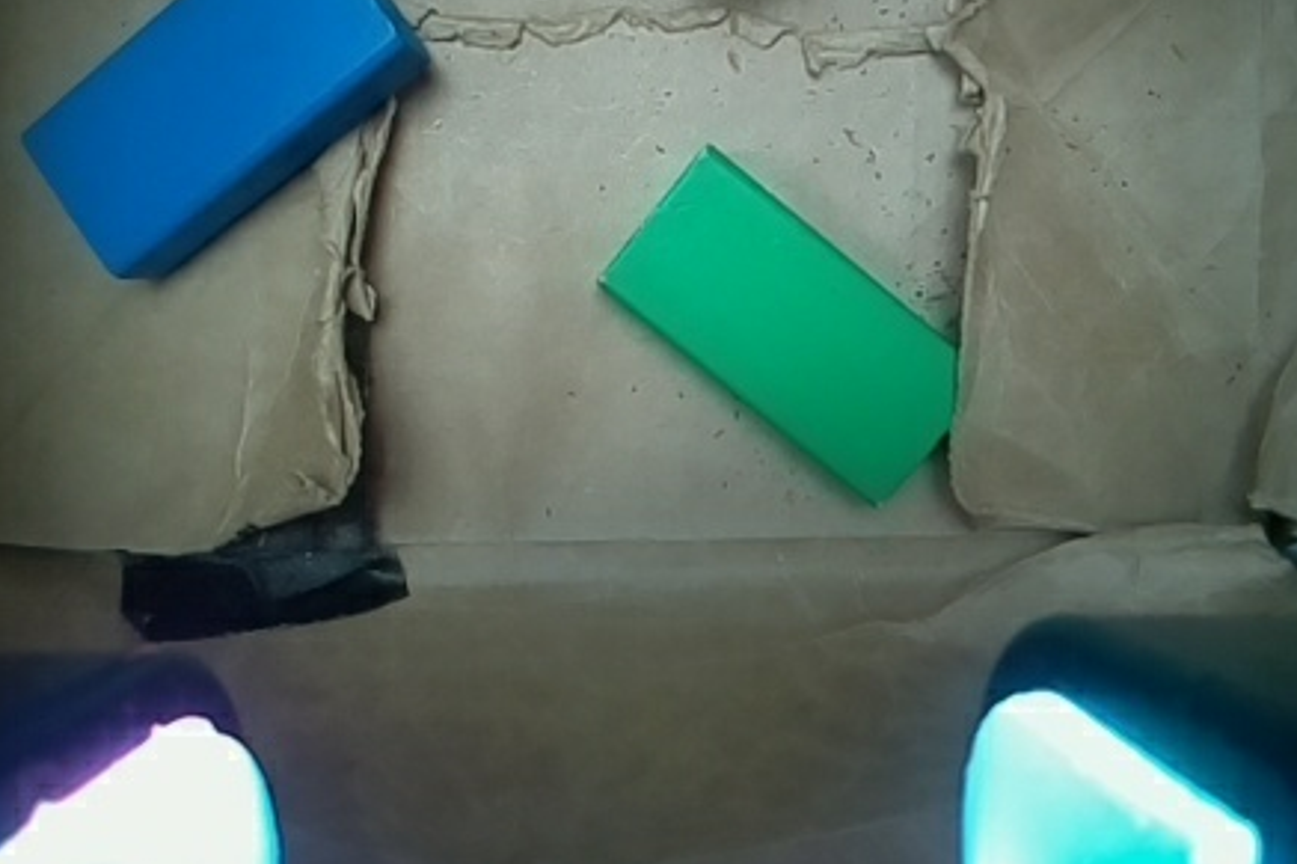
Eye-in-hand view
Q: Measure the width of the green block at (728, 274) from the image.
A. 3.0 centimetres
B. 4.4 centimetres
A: A. 3.0 centimetres
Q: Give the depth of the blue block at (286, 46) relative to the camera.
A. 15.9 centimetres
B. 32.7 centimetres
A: A. 15.9 centimetres
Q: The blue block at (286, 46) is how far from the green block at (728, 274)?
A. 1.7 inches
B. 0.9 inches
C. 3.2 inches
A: C. 3.2 inches
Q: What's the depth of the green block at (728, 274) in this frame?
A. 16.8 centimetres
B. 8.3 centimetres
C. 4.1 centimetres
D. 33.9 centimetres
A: A. 16.8 centimetres
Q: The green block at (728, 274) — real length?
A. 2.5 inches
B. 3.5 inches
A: A. 2.5 inches
